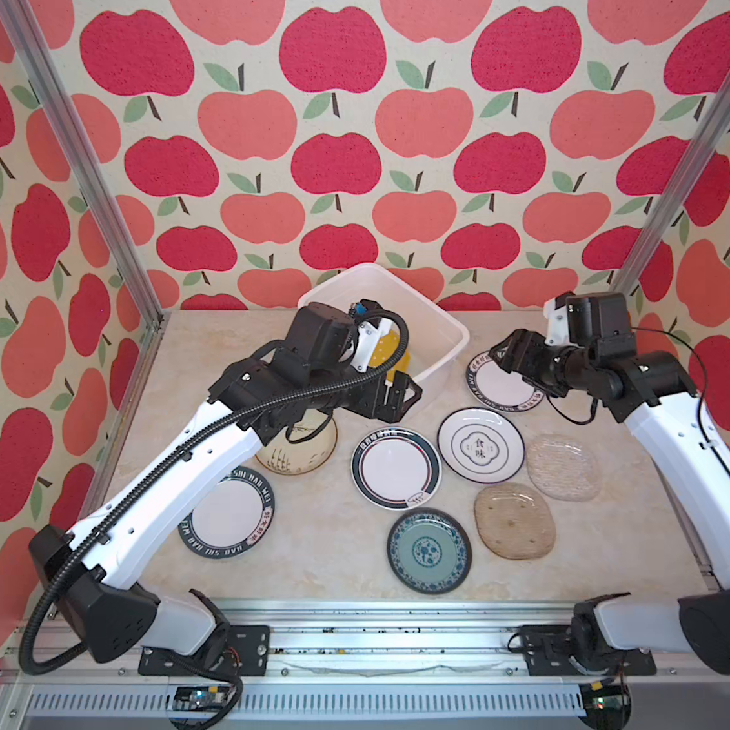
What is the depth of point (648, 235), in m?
1.055
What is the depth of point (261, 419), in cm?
46.5
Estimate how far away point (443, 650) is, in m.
0.769
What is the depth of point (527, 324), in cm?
121.5
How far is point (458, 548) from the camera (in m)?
0.853
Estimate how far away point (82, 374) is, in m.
0.956
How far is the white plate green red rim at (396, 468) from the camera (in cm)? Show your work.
Edge pixels: (365, 437), (428, 499)
True size: about 17.7 cm
Size in pixels = sqrt((428 - 365)^2 + (499 - 437)^2) = 88 px
Focal length: about 470 px
Distance = focal length * true size / size in pixels = 470 * 17.7 / 88 = 94.5 cm
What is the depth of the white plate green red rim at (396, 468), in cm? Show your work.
Edge pixels: (365, 499), (428, 437)
True size: about 18.4 cm
Size in pixels = sqrt((428 - 365)^2 + (499 - 437)^2) = 88 px
Distance = focal length * true size / size in pixels = 470 * 18.4 / 88 = 98.3 cm
